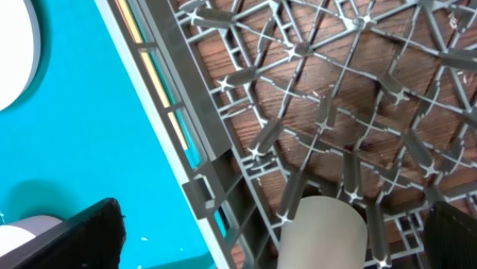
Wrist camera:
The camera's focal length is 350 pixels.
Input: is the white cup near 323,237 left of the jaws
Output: No
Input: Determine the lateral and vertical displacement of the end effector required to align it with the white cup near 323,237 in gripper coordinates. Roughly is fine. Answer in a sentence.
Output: The in-plane displacement from the gripper axis to the white cup near 323,237 amounts to 2 inches to the right and 6 inches down.
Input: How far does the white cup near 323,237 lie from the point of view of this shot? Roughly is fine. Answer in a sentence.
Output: The depth of the white cup near 323,237 is 10 inches.
